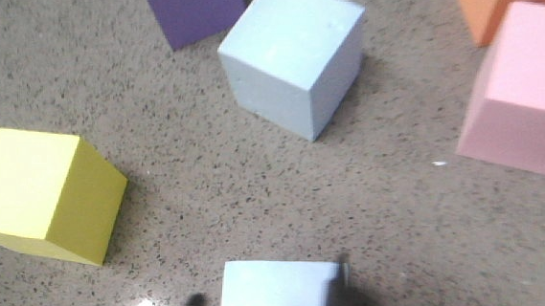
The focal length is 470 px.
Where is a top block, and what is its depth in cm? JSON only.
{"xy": [290, 54], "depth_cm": 26.1}
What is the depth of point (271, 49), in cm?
26.5
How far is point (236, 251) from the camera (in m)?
0.289
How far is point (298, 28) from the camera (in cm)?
26.6
